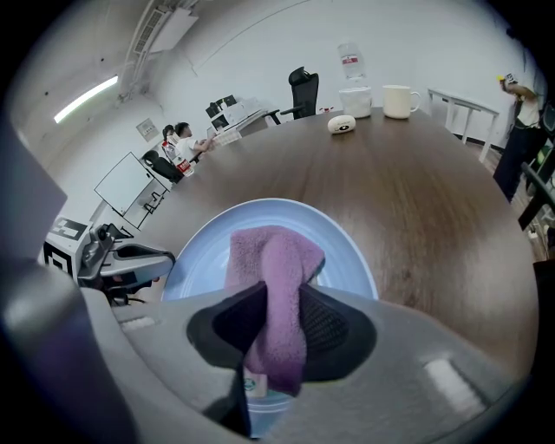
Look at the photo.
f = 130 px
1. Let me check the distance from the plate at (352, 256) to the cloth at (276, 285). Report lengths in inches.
2.6 inches.
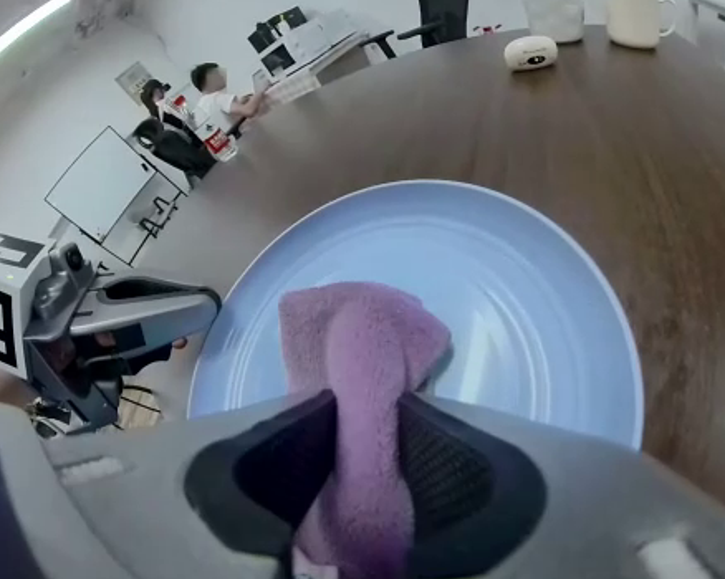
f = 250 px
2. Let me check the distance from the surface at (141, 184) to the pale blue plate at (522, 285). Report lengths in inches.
162.7 inches.
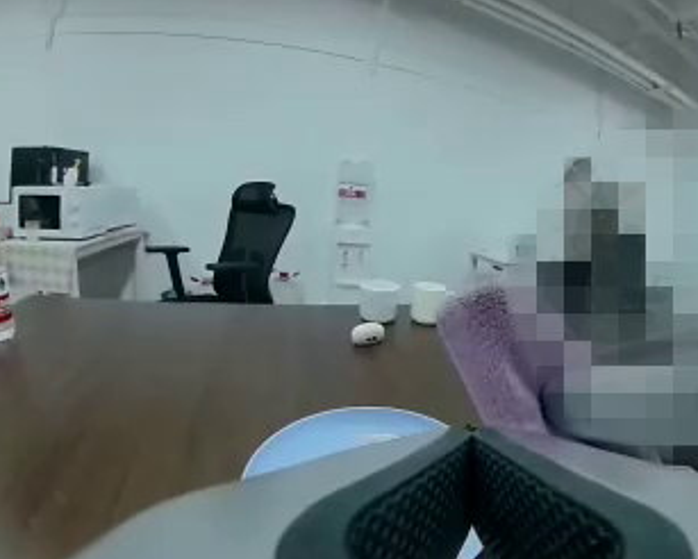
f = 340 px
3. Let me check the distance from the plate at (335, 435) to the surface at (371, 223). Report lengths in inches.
99.9 inches.
